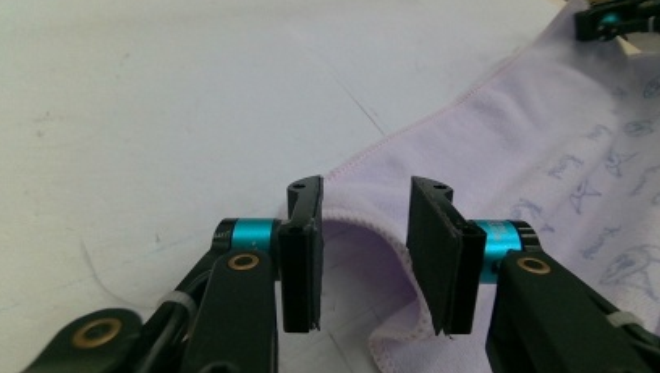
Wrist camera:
More than 60 centimetres between the camera and pixel (x=398, y=46)? Write 1 for yes and 0 for no. 0
Range to pixel (x=34, y=52) in cm? Just the number. 17
Tell me by how much pixel (x=416, y=108) is farther from the camera than pixel (x=59, y=220). Answer in cm. Just the number. 9
If I'm looking through this camera, how far away is pixel (x=28, y=217) in cm? Just the number. 13
If I'm looking through this camera, how far away is pixel (x=46, y=294) in cm? Just the number. 11
depth from camera for pixel (x=169, y=276)
Answer in cm. Just the number. 12
Estimate the real-world distance between pixel (x=28, y=217) and pixel (x=46, y=294). Answer in cm. Just the number. 3
What's the as-the-crow-flies distance from pixel (x=398, y=46) to pixel (x=416, y=108) in cm? Just the number. 7
